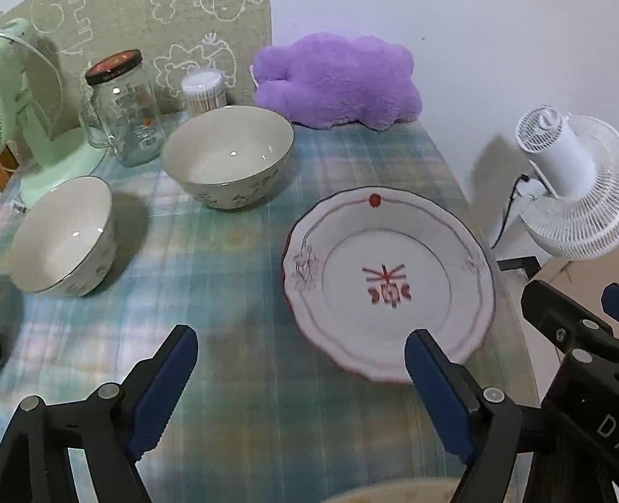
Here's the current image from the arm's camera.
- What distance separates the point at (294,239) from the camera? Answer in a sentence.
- Measured from the camera, the point at (294,239) is 24.3 cm away.
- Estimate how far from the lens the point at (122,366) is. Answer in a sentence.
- From where the picture was taken, the point at (122,366) is about 20.7 cm away.
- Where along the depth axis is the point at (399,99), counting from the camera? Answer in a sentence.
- By my estimate, the point at (399,99) is 35.6 cm from the camera.
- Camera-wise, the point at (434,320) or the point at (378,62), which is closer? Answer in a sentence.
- Of the point at (378,62) and the point at (434,320), the one nearer the lens is the point at (434,320).
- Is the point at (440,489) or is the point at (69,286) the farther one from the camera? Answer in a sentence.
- In terms of distance to the camera, between the point at (440,489) and the point at (69,286) the larger belongs to the point at (69,286).
